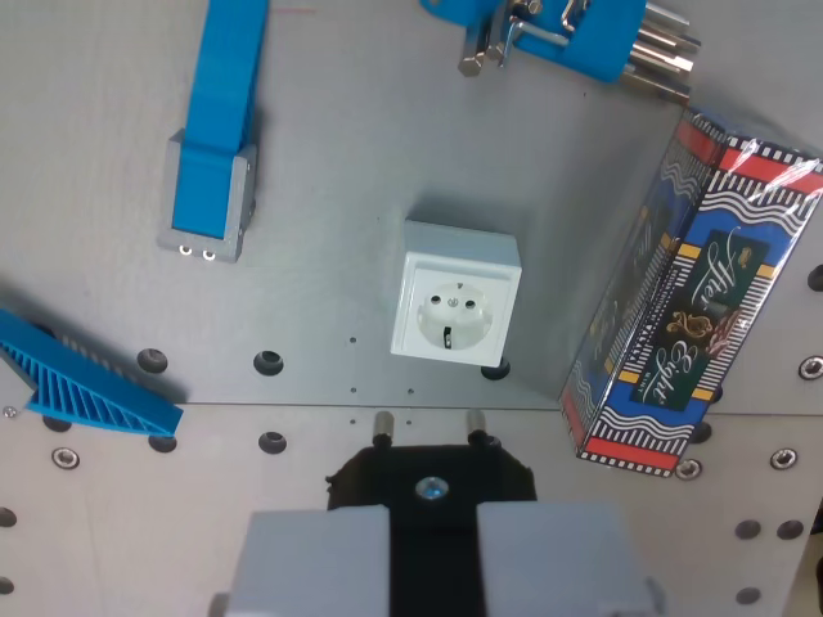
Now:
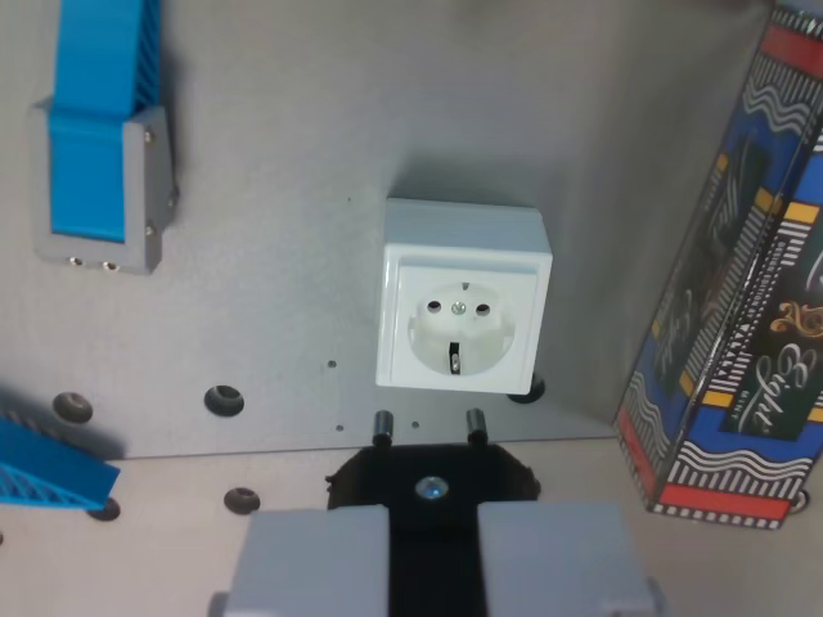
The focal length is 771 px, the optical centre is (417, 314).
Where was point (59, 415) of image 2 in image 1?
[141, 366]
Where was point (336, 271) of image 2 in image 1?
[363, 270]
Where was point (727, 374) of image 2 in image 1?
[636, 359]
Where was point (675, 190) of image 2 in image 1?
[611, 229]
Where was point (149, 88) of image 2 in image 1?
[246, 131]
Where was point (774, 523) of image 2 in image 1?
[667, 472]
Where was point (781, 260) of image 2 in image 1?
[674, 282]
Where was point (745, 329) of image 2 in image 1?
[649, 328]
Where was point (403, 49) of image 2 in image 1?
[426, 117]
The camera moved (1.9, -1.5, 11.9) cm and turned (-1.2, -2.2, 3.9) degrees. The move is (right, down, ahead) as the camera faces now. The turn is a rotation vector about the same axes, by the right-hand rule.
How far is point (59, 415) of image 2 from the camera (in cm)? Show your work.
Same point in image 1: (141, 366)
Lens distortion: small
Corrected for the turn = (141, 366) rotated by (1.2, 2.2, -3.9) degrees = (178, 367)
Parallax in x = 178 - 59 = 119 px
Pixels from centre = 178 - 417 = -239 px
Depth = (focal length * move right - pixels from centre * move ahead) / parallax = (771 * 1.9 - (-239) * 11.9) / 119 = (1464.9 - (-2844.1)) / 119 = 4309 / 119 = 36.2 cm
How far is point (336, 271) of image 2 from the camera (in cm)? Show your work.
Same point in image 1: (363, 270)
Lens distortion: small
Corrected for the turn = (363, 270) rotated by (1.2, 2.2, -3.9) degrees = (389, 257)
Parallax in x = 389 - 336 = 53 px
Pixels from centre = 389 - 417 = -28 px
Depth = (focal length * move right - pixels from centre * move ahead) / parallax = (771 * 1.9 - (-28) * 11.9) / 53 = (1464.9 - (-333.2)) / 53 = 1798.1 / 53 = 33.9 cm
